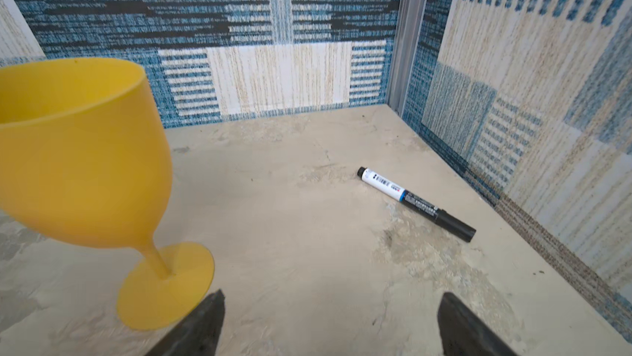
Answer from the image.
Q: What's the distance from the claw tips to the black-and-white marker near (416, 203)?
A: 215mm
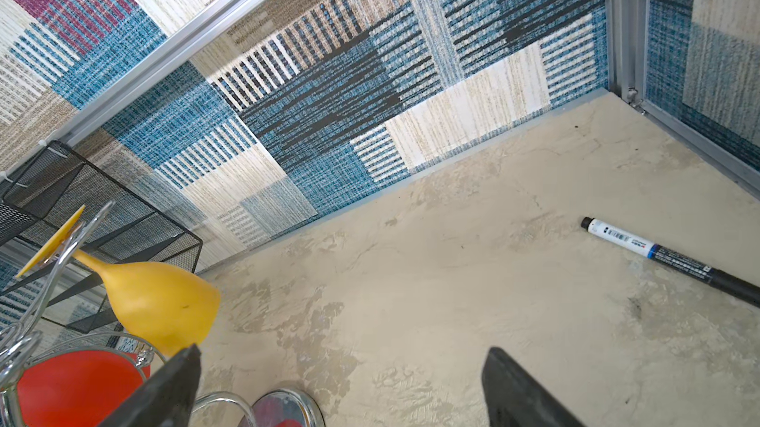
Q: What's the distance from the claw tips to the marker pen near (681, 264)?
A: 385mm
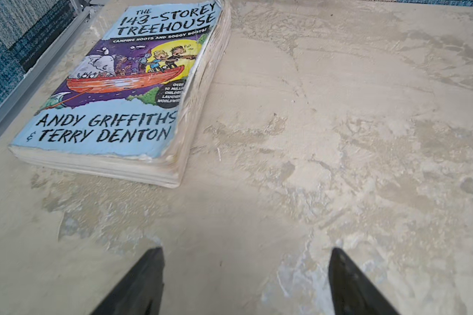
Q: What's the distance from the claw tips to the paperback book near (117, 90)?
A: 169mm
